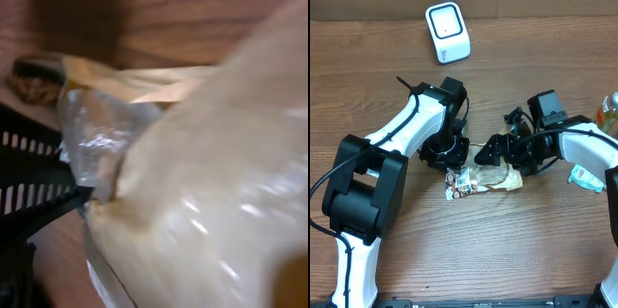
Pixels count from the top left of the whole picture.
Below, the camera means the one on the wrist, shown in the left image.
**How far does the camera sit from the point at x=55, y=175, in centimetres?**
12.9 cm

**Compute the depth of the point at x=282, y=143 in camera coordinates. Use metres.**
0.077 m

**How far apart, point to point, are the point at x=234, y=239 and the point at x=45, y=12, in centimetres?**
16.7 cm

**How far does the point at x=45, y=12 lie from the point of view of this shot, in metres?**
0.169 m

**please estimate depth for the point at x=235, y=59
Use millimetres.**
89 mm

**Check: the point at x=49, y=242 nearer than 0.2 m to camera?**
no

